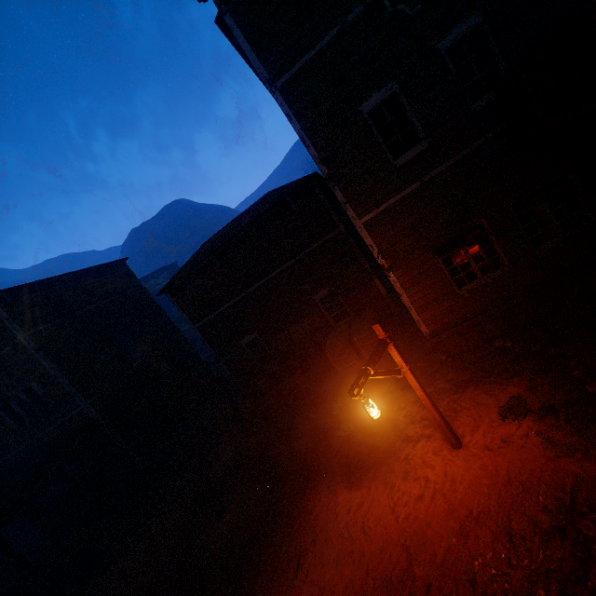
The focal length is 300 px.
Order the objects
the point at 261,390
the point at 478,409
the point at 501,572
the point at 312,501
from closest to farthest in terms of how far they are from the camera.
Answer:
1. the point at 501,572
2. the point at 478,409
3. the point at 312,501
4. the point at 261,390

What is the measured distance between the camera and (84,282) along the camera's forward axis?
16.8 metres

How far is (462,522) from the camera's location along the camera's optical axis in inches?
205

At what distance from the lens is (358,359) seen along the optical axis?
1033 centimetres

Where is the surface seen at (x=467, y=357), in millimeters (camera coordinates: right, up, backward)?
(4954, -1733, -8734)

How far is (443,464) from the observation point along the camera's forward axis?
20.8 ft

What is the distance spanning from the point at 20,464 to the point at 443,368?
21.3m

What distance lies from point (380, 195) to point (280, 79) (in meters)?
3.79

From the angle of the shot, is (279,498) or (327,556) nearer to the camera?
(327,556)

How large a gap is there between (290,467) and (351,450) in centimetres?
226

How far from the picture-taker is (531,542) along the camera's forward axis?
14.6ft

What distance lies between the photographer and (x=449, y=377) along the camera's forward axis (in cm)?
848

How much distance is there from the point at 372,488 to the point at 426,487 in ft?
4.14

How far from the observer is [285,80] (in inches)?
292

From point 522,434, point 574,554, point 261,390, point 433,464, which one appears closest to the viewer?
point 574,554

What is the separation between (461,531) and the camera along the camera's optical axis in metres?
5.12

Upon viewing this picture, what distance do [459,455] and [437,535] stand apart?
1.65 metres

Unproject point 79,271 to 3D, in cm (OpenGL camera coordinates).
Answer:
(-1217, 148, -1661)

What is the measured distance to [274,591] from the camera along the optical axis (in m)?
6.19

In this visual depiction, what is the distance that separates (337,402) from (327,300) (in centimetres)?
1068

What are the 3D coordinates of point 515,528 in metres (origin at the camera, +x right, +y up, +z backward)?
(3.43, -3.64, -4.71)

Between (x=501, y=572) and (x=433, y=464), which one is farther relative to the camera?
(x=433, y=464)

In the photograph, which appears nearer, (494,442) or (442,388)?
(494,442)
